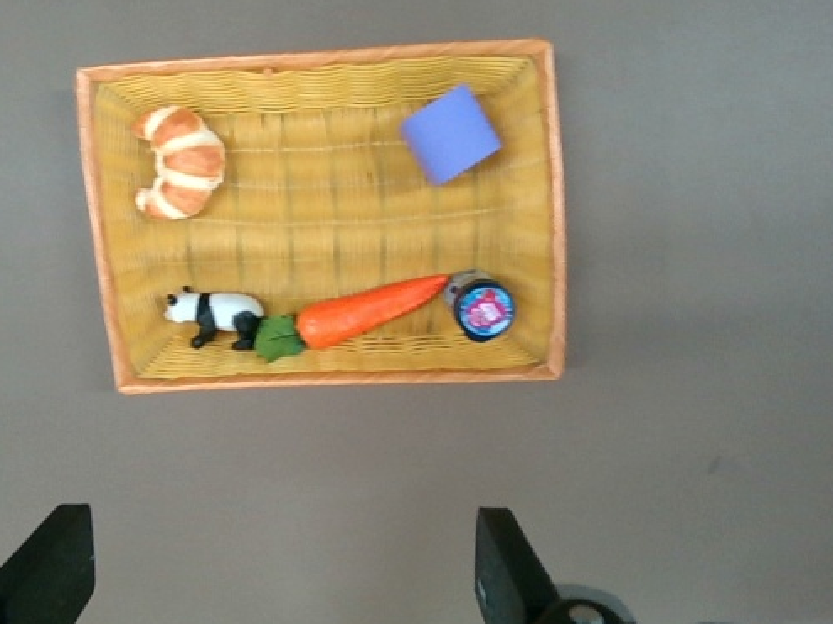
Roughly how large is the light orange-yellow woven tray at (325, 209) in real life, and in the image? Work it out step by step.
Physical size: about 40.0 cm
Edges: (92, 236), (562, 206)
Size in the image = sqrt((562 - 92)^2 + (236 - 206)^2) = 471 px
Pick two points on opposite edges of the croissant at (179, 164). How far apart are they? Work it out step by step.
Physical size: about 9.6 cm
Edges: (177, 106), (182, 217)
Size in the image = sqrt((182 - 177)^2 + (217 - 106)^2) = 111 px
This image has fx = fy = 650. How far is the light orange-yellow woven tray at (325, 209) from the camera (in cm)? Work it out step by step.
Depth = focal length * physical size / size in the image = 650 * 40.0 / 471 = 55.2 cm
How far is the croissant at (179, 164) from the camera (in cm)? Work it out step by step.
Depth = focal length * physical size / size in the image = 650 * 9.6 / 111 = 56.2 cm
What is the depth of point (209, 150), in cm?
56.5
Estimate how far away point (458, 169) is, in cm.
53.7
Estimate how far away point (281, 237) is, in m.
0.616
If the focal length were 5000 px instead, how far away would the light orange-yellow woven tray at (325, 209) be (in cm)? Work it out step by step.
Depth = focal length * physical size / size in the image = 5000 * 40.0 / 471 = 424.6 cm
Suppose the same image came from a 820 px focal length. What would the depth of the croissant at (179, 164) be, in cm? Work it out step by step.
Depth = focal length * physical size / size in the image = 820 * 9.6 / 111 = 70.9 cm
